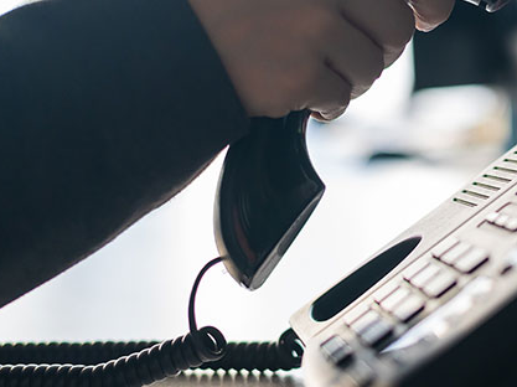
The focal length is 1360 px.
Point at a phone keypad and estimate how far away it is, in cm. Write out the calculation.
Position in the image: (406, 300)
Edge pixels: (331, 362), (510, 216)
Size in the image = √((510 - 331)² + (362 - 216)²) = 231 px
Real size ≈ 8.7 cm
Distance from the camera = focal length · real size / size in the image = 1360 · 8.7 / 231 = 51.2 cm
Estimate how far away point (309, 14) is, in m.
0.586
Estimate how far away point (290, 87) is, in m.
0.593
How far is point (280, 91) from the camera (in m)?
0.592
